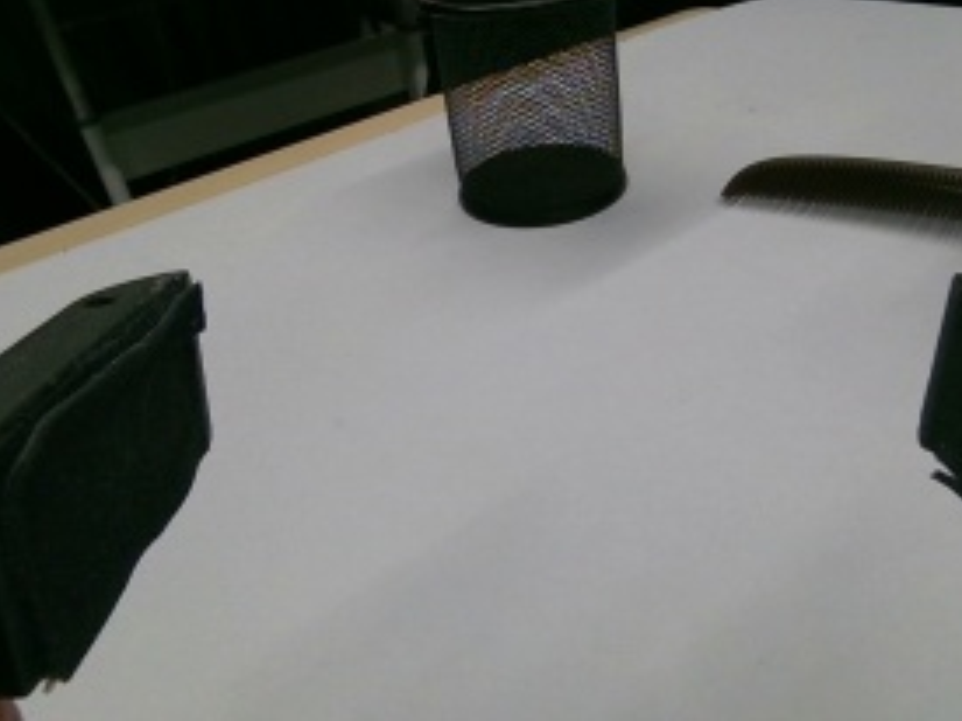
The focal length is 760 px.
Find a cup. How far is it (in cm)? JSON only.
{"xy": [529, 92], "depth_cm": 31.7}
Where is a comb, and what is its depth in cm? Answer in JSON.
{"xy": [872, 194], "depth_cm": 32.0}
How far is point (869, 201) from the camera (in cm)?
32.2
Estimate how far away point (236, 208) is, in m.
0.413
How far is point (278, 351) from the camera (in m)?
0.292
